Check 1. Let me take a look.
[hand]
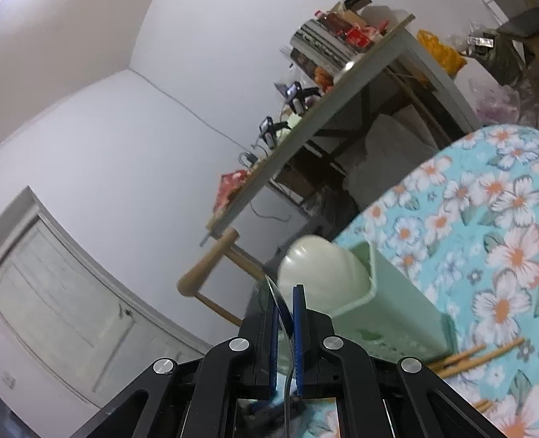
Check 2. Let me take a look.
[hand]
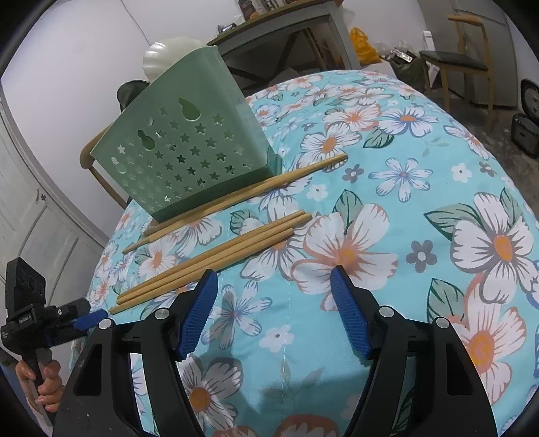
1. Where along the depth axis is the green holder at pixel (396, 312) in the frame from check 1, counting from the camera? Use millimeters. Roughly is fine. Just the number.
140
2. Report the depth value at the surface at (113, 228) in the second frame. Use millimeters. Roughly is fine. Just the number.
1208
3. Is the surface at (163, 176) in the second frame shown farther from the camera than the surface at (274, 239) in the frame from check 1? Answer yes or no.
no
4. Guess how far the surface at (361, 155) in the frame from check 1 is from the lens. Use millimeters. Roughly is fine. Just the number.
1157
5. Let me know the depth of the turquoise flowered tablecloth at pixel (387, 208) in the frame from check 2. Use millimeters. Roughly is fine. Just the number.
119
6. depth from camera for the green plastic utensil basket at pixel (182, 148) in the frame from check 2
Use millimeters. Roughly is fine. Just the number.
167
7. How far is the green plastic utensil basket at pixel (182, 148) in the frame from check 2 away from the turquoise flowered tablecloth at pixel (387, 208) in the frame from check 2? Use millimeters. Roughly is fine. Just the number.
174
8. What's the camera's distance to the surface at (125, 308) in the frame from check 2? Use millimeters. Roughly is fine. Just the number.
168
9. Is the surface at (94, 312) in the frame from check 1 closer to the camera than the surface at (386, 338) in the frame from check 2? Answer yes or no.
no
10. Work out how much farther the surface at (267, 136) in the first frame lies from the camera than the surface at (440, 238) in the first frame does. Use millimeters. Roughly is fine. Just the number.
959
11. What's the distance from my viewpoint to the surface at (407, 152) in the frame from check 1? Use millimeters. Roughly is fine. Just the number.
1017
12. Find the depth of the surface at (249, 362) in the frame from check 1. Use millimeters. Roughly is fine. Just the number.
75
